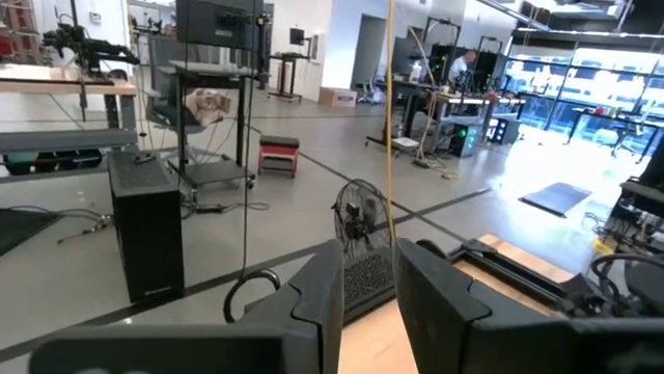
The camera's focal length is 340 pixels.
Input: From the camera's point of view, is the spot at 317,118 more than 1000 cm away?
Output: nope
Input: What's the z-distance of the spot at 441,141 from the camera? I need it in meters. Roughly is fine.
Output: 5.22 m
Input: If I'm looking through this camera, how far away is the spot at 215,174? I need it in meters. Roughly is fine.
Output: 3.02 m
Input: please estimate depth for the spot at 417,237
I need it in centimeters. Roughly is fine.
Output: 269 cm
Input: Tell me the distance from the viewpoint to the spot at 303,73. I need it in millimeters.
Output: 6547 mm
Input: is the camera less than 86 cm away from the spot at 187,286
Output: nope
